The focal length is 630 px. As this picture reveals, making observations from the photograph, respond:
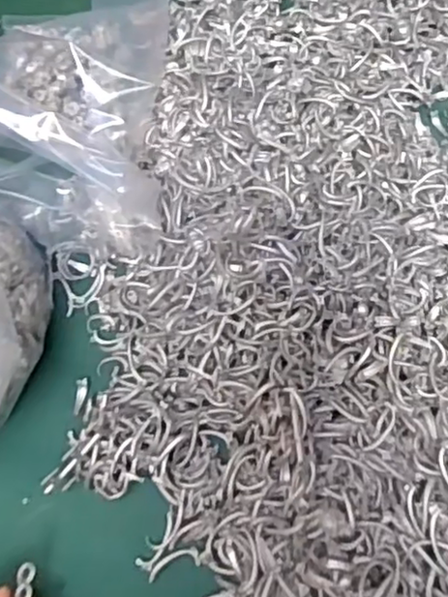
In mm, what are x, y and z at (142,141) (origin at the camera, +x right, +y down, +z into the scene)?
(-54, -106, 415)

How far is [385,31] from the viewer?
15.98 inches

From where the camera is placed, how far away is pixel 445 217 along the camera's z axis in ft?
1.230

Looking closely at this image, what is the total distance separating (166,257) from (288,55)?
0.546 feet

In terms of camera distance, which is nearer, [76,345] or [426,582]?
[426,582]

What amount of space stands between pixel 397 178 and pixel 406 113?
0.157ft

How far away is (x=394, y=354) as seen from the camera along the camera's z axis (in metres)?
0.373

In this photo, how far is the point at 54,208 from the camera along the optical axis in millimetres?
419

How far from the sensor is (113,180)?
30.7 cm

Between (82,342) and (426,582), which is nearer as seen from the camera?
(426,582)

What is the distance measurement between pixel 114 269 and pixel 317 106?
0.172 metres

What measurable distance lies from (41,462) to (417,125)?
1.031ft

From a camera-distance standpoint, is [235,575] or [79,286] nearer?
[235,575]

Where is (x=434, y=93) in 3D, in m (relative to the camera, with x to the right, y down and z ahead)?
(0.147, -0.142, 0.411)

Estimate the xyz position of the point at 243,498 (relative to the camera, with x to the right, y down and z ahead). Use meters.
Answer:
(0.012, 0.107, 0.381)

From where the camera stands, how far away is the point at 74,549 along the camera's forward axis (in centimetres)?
39.3

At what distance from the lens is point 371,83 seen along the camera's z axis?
1.315 feet

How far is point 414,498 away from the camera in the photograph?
37.0cm

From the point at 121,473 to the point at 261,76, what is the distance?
0.263 meters

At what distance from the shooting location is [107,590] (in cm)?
38.9

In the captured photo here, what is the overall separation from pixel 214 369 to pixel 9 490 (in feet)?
0.449
